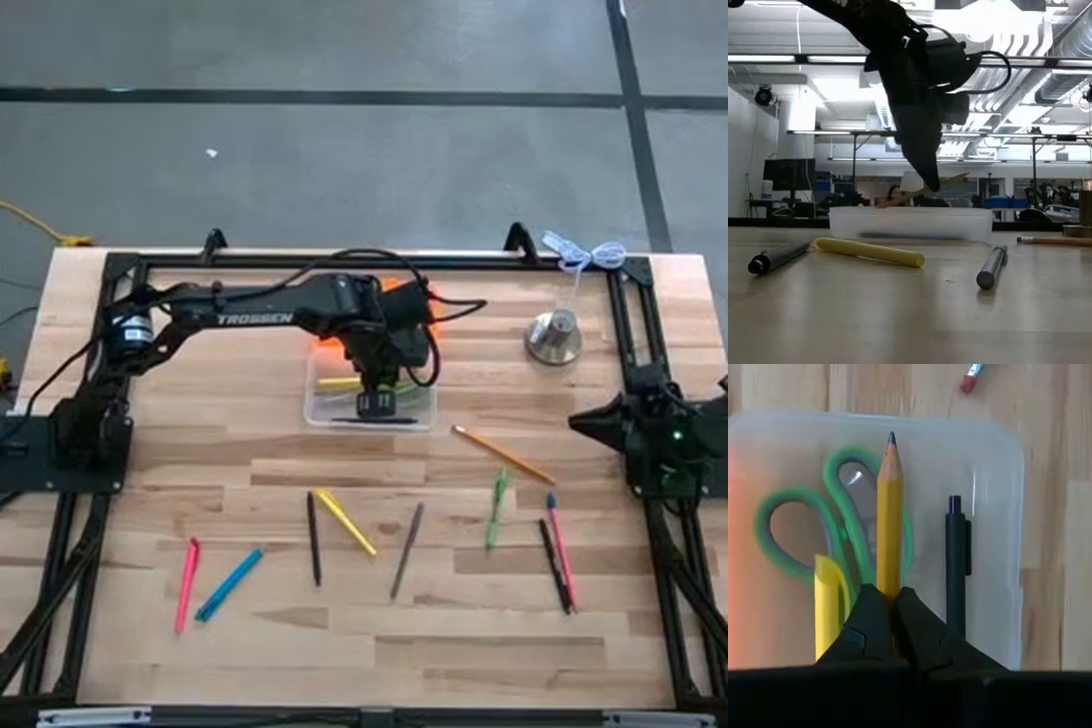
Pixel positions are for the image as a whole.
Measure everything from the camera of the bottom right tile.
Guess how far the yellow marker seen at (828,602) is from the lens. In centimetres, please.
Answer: 14.9 cm or so.
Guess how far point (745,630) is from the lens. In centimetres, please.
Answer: 15.9 cm or so.
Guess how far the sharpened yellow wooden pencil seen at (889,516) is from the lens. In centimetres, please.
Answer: 9.4 cm or so.
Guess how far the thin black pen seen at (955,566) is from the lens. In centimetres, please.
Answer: 17.2 cm or so.
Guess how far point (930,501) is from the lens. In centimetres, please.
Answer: 17.8 cm or so.
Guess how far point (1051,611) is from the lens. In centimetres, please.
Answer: 19.5 cm or so.
